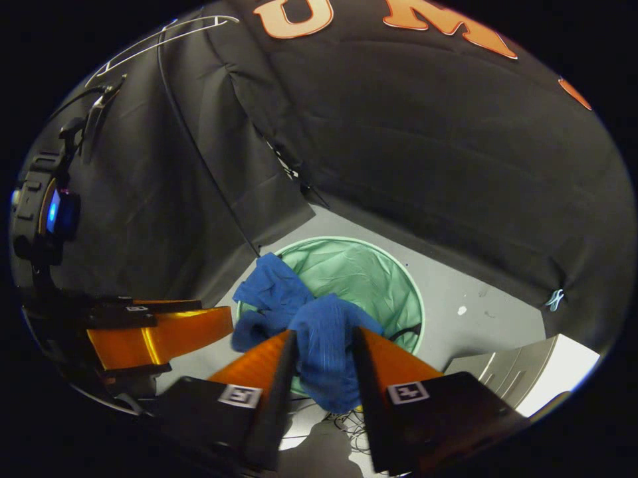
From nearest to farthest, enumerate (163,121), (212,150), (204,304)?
(163,121)
(212,150)
(204,304)

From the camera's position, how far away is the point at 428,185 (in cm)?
67.8

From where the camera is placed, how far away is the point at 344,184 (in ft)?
3.025

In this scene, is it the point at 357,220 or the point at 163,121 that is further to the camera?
the point at 357,220

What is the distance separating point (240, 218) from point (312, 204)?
1.329 feet

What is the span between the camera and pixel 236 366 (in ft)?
0.293

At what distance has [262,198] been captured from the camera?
0.955 metres

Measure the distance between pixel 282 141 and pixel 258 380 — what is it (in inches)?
39.64

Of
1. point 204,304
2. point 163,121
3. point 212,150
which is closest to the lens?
point 163,121

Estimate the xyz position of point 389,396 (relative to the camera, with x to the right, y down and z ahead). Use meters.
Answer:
(0.028, 0.071, 0.060)

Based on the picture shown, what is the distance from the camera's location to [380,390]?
0.225ft

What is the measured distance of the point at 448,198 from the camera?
66.6 centimetres

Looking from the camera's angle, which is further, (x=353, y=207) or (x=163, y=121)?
(x=353, y=207)

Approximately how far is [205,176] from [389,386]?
895 mm

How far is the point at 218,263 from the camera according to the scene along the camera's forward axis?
3.316 ft

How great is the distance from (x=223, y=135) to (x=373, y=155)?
617mm

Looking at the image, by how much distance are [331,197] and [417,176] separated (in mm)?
476

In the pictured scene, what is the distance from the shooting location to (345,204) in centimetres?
103.7

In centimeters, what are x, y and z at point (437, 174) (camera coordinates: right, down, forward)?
(40.4, -25.4, 61.7)

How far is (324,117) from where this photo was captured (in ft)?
2.191

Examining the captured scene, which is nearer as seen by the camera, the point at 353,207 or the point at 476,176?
the point at 476,176

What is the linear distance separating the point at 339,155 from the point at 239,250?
694mm

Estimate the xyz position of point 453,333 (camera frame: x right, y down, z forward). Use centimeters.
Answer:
(55.6, 44.0, 66.9)
